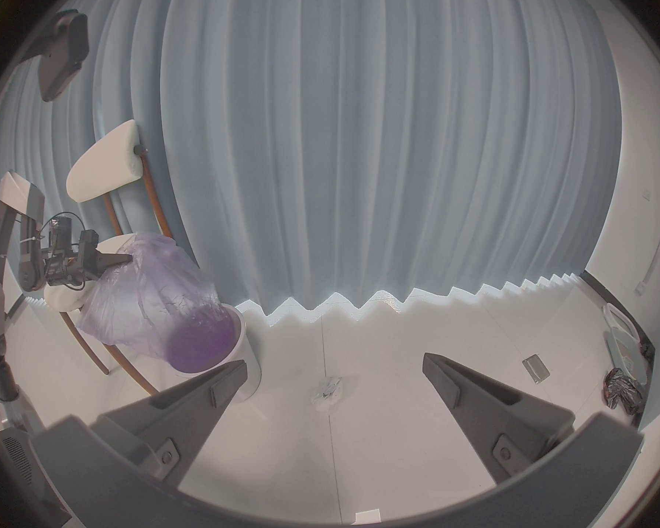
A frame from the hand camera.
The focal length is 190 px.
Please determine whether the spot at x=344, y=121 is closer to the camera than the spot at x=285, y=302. Yes
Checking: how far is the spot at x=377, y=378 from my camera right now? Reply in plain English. The spot at x=377, y=378 lies at roughly 53.1 cm from the camera.
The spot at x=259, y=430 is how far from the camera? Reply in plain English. The distance between the lens and the spot at x=259, y=430 is 40.0 cm.
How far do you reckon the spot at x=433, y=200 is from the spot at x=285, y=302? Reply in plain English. From the spot at x=433, y=200 to the spot at x=285, y=302 it is 69.1 cm.
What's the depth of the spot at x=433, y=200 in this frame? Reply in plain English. From the viewpoint of this photo, the spot at x=433, y=200 is 54.5 cm away.
